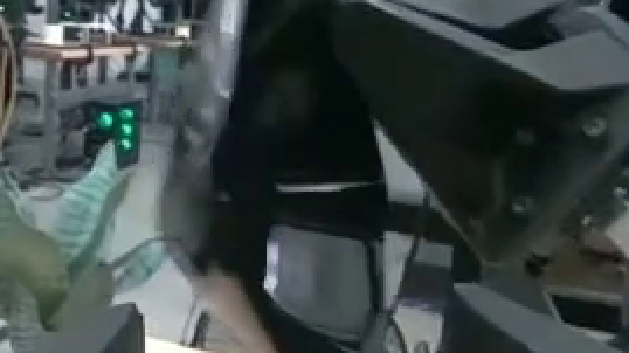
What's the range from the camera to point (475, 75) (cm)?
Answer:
18.0
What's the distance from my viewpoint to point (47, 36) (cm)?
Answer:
461.5
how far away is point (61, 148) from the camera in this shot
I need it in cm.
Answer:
479.3
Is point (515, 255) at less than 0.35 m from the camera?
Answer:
Yes
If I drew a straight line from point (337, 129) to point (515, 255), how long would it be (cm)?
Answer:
5.6
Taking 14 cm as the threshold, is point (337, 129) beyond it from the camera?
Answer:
Yes
